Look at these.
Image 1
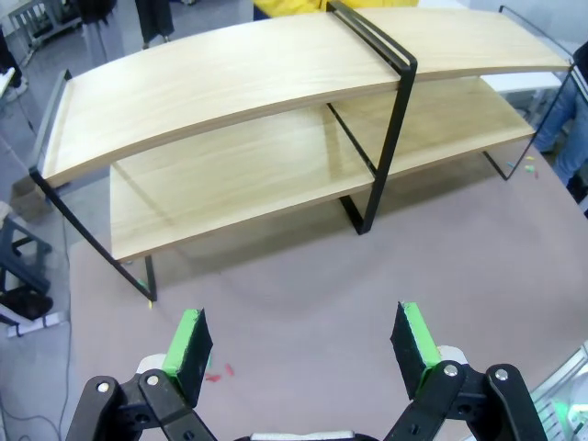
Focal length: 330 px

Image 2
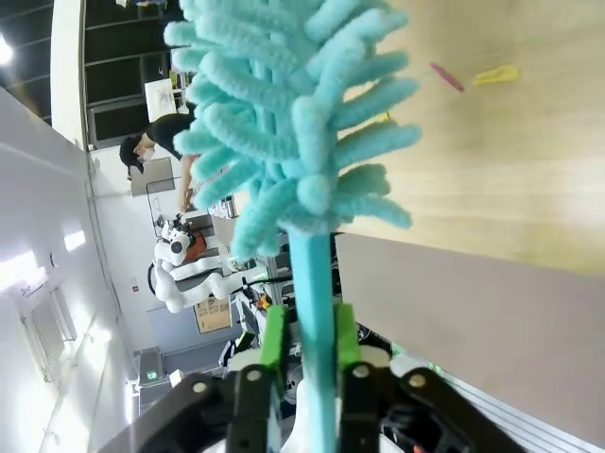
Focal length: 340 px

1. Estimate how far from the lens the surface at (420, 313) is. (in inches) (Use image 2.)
30.4
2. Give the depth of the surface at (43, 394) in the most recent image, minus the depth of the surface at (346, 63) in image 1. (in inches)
65.1
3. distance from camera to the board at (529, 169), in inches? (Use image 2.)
5.8
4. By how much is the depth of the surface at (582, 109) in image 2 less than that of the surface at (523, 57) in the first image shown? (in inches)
10.9
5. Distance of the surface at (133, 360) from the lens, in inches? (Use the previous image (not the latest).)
19.7
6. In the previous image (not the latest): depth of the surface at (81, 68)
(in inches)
103.2
